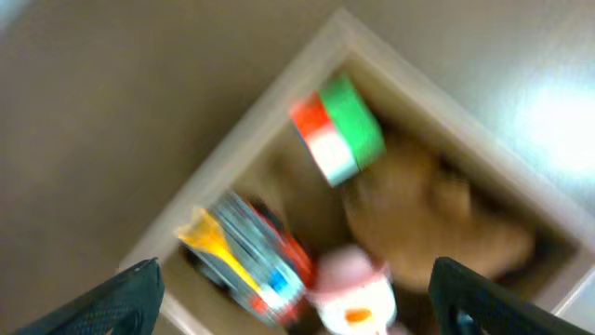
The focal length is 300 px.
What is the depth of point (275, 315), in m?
0.20
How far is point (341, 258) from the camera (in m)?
0.23
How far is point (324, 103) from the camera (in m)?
0.22
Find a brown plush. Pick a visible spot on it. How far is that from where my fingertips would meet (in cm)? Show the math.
Where the fingertips would meet: at (296, 275), depth: about 9.5 cm
Brown plush: at (416, 219), depth: about 19.8 cm
Forward = object depth - fingertip depth = 19.8 - 9.5 = 10.3 cm
Right of the fingertips: about 7.8 cm
Down from the fingertips: about 0.0 cm
Total distance = sqrt(forward^2 + right^2 + down^2) = sqrt(10.3^2 + 7.8^2 + 0.0^2) = 12.9 cm
